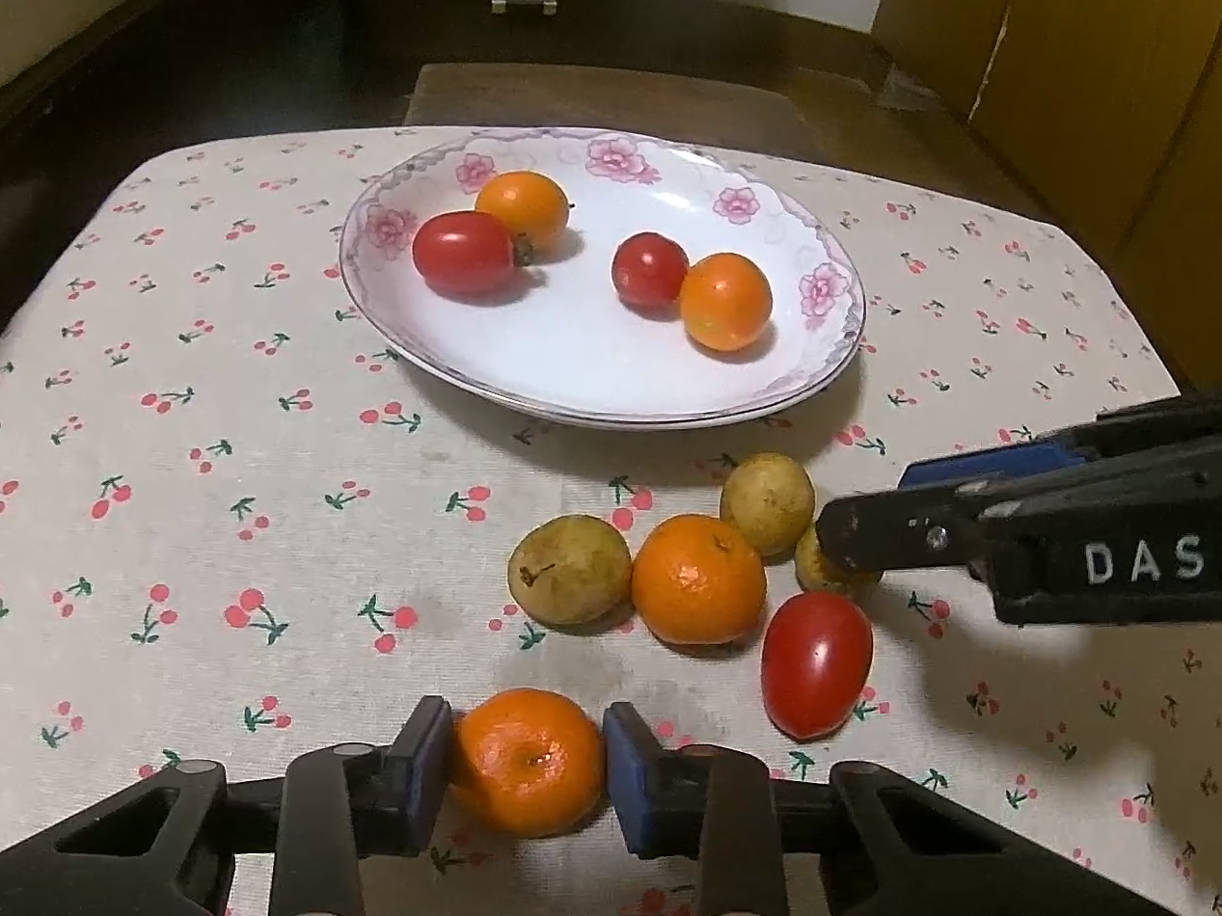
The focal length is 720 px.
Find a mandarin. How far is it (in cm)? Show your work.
Location: (697, 579)
Edges: (632, 579), (766, 579)
Span in pixels = 766 − 632 = 134 px
Actual span ≈ 3.4 cm
Distance from the camera = focal length × actual span / span in pixels = 720 × 3.4 / 134 = 18.3 cm
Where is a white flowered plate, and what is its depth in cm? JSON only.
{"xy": [563, 354], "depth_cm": 23.7}
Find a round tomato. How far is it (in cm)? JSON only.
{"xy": [815, 662], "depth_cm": 16.3}
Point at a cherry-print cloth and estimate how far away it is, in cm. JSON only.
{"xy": [194, 519], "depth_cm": 19.8}
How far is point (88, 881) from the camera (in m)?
0.061
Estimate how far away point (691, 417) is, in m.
0.186
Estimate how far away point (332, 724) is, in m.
0.171
